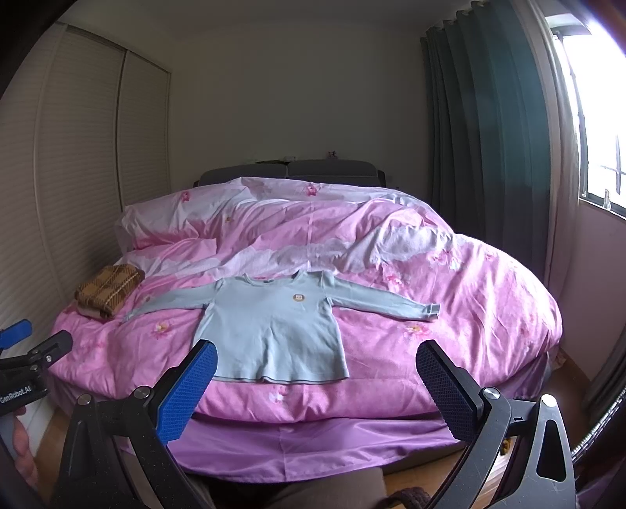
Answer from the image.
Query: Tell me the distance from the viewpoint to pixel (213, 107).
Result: 200.6 centimetres
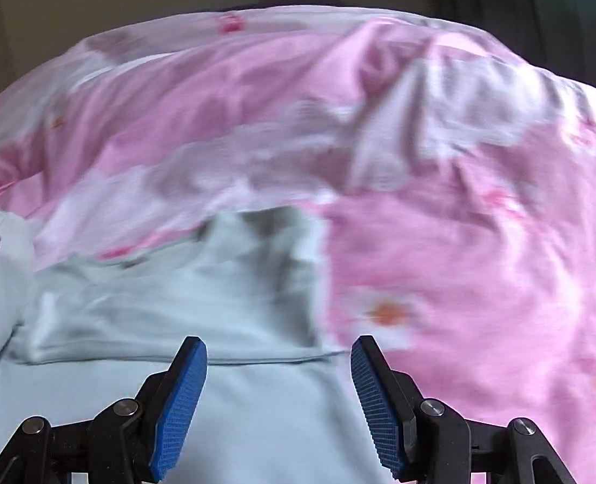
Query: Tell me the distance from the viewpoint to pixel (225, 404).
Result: 17.8 centimetres
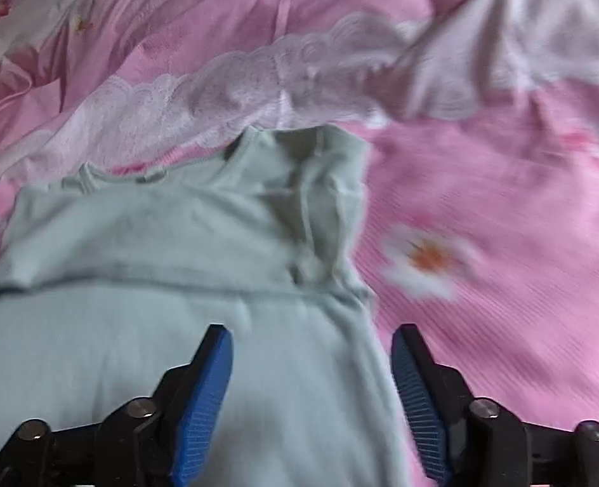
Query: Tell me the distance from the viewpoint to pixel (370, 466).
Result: 13.8 centimetres
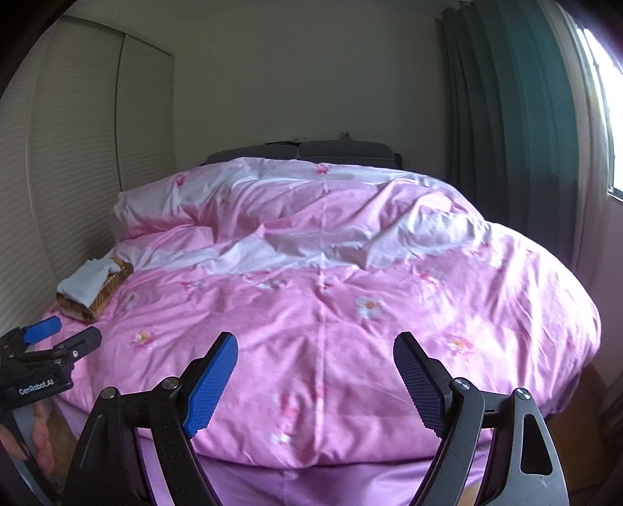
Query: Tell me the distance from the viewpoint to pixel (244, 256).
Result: 65.5 centimetres
